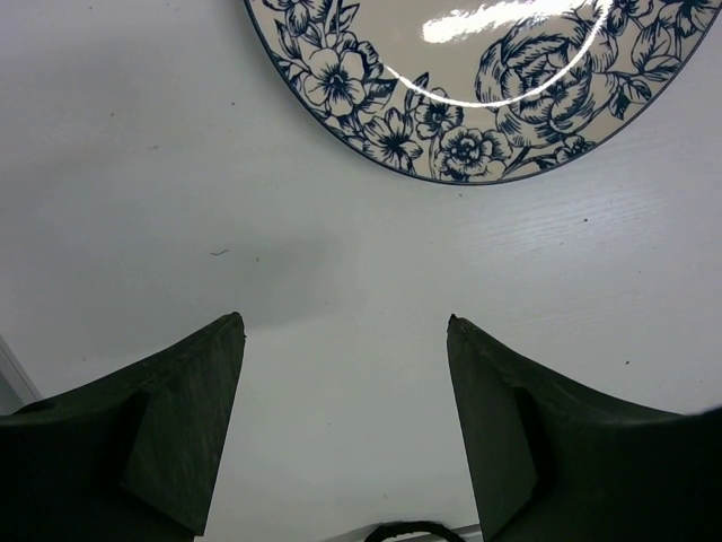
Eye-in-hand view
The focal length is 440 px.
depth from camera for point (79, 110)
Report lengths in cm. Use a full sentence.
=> Seen from the camera, point (79, 110) lies at a depth of 21.0cm.
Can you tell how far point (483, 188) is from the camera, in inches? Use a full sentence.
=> Relative to the camera, point (483, 188) sits at a depth of 9.6in.
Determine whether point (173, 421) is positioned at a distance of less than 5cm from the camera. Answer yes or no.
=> no
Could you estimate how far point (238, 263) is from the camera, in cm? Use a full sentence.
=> The camera is separated from point (238, 263) by 25.1cm.
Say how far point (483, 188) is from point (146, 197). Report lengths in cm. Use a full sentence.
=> The actual distance between point (483, 188) and point (146, 197) is close to 18.1cm.
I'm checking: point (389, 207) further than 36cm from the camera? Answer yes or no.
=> no
